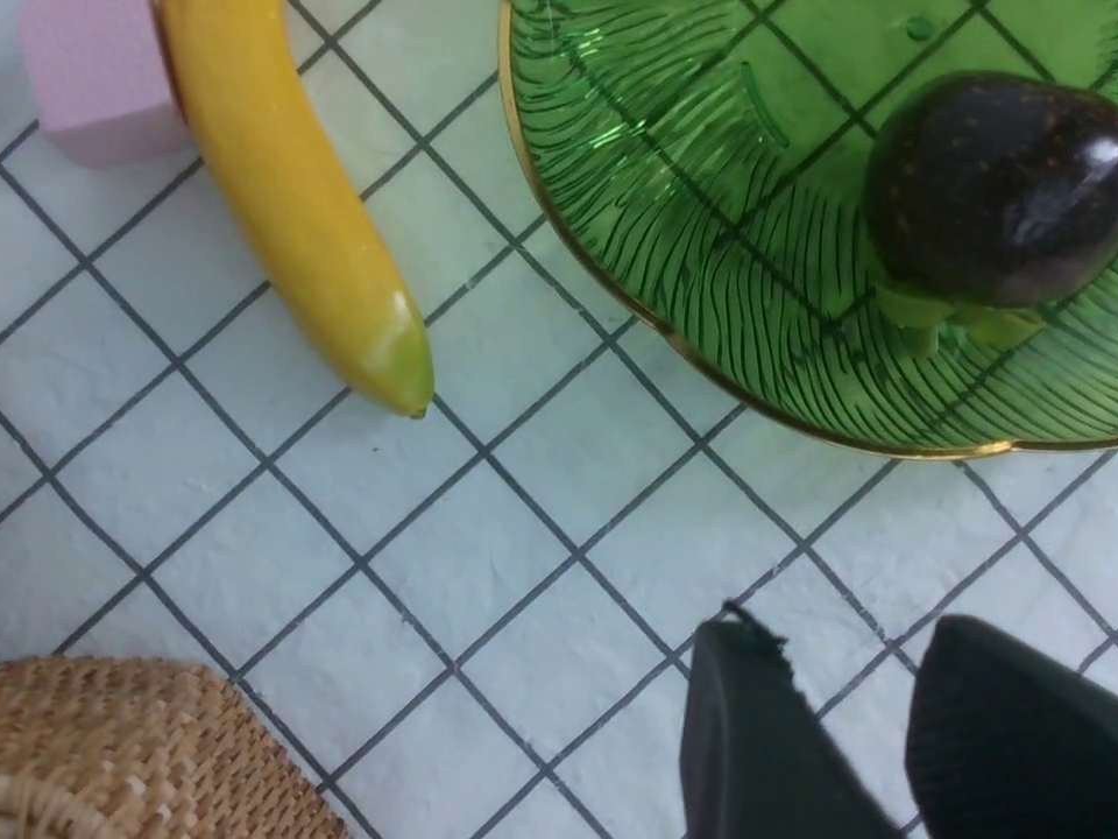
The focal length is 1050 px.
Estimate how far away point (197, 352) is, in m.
0.313
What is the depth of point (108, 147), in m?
0.298
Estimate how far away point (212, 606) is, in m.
0.309
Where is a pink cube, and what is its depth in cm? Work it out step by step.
Position in the image: (97, 75)
Endpoints: (33, 94), (164, 58)
Span in the image = √((164 - 33)² + (94 - 58)²) = 136 px
Actual span ≈ 3.7 cm
Distance = focal length · actual span / span in the image = 1050 · 3.7 / 136 = 28.6 cm
